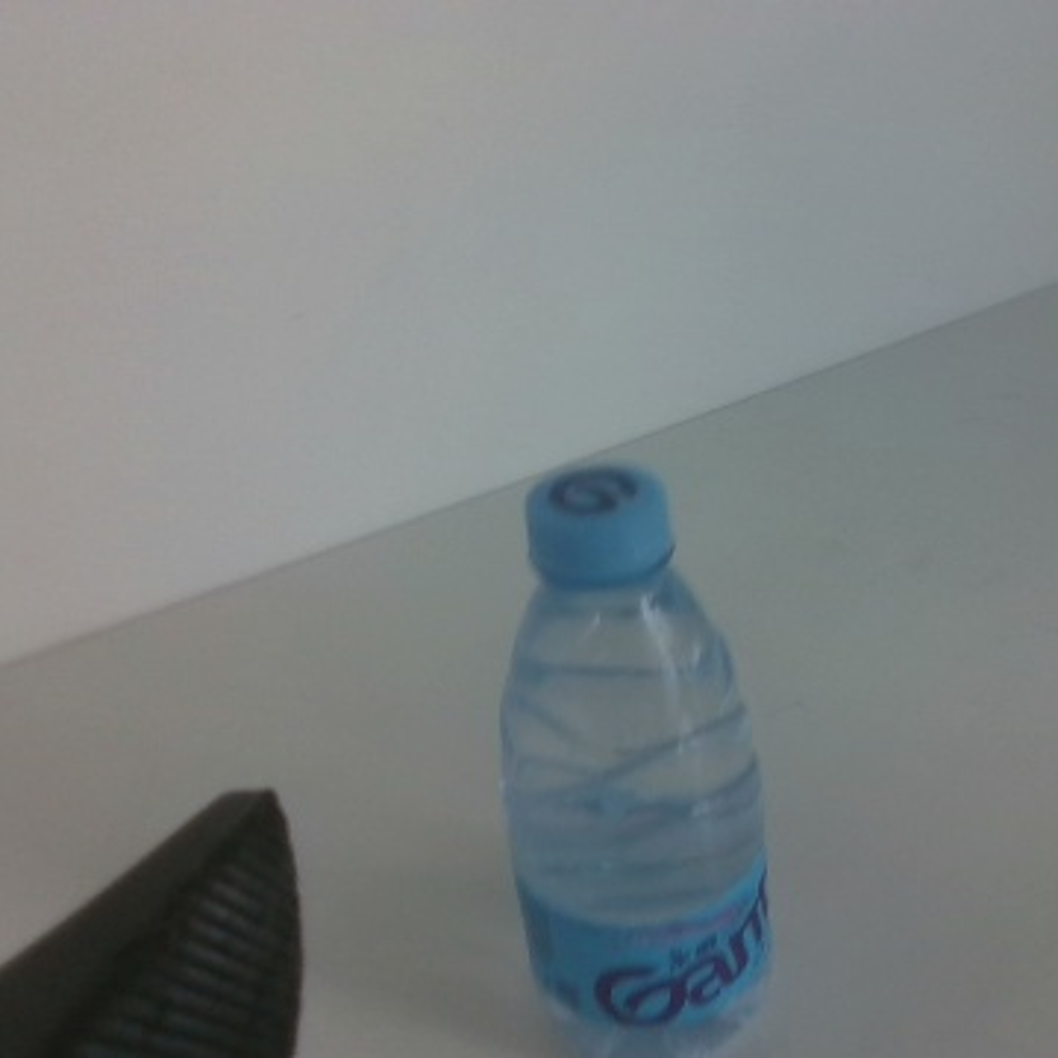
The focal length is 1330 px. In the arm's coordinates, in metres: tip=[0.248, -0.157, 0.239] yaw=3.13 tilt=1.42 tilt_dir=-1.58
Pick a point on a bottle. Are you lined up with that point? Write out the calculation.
Bottle: pixel (636, 777)
Spot straight below the gripper: below the image
Error right in the image ≈ -0.013 m
Error up in the image ≈ 0.138 m
Image right, in the arm's axes = (cos(yaw), sin(yaw)) = (cos(3.13), sin(3.13)) = (-1.000, 0.012)
Image up, in the arm's axes = (-sin(yaw), cos(yaw)) = (-0.012, -1.000)
Move = error right × image right + error up × image up = -0.013 × (-1.000, 0.012) + 0.138 × (-0.012, -1.000) = (0.011, -0.138) m
Goal = tip + move = (0.248, -0.157) + (0.011, -0.138) = (0.259, -0.295) m
Length of the move = √(0.011² + (-0.138)²) = 0.138 m
Lined up (within 0.02 m)? 0.138 ≥ 0.02, so no
